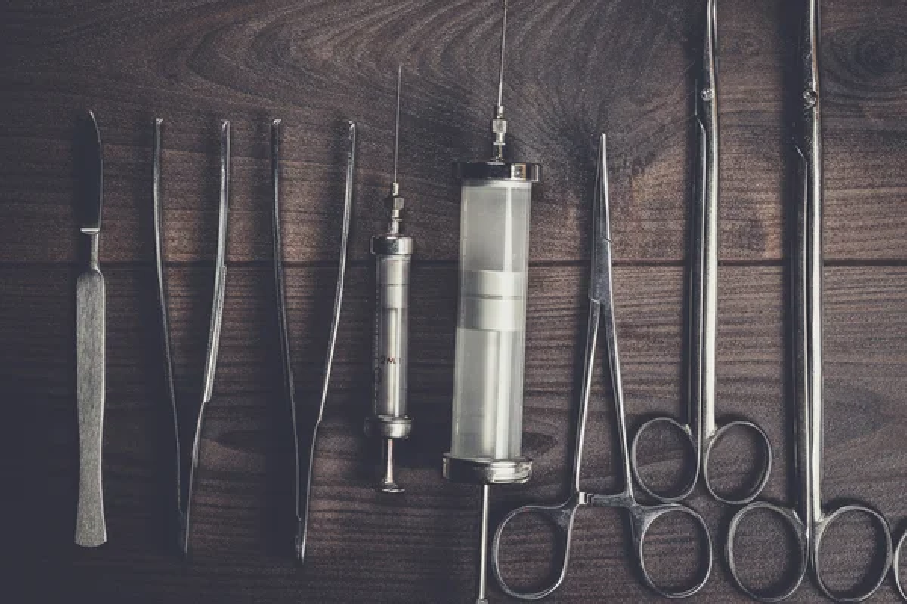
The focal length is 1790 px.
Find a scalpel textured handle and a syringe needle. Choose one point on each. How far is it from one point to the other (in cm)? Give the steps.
Scalpel textured handle: pixel (91, 406), depth ≈ 63.0 cm
Syringe needle: pixel (396, 127), depth ≈ 62.9 cm
Difference in the image plane ≈ 14.5 cm
Depth difference = 63.0 - 62.9 = 0.1 cm
Distance = sqrt(difference in the image plane^2 + depth difference^2) = sqrt(14.5^2 + 0.1^2) = 14.5 cm
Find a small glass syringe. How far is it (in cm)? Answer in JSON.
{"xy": [390, 323], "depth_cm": 61.4}
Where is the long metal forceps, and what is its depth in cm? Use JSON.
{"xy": [286, 340], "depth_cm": 62.8}
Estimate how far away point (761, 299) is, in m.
0.63
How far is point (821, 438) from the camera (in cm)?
61.7
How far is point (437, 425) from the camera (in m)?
0.63
